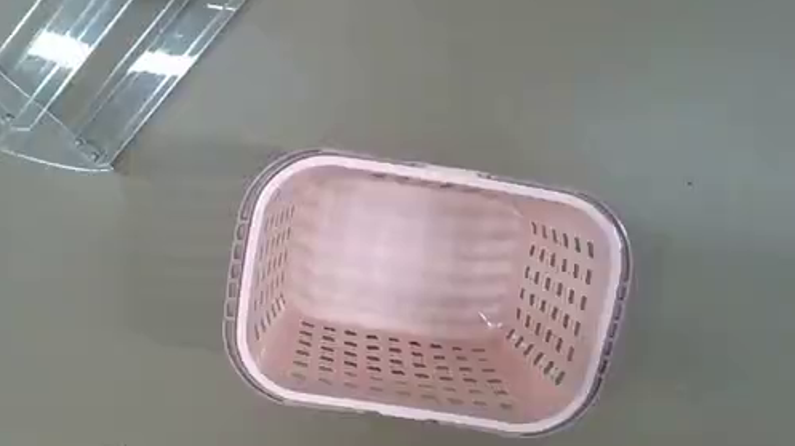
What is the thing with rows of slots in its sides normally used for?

Holding or storing small items.

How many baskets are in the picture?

One basket.

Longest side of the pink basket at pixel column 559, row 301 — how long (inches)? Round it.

~12 inches

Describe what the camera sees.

A pink plastic basket with rounded corners and slotted sides sits on a plain greyish surface, seen from above. A clear plastic object with shiny reflections is partly visible in the top left corner.

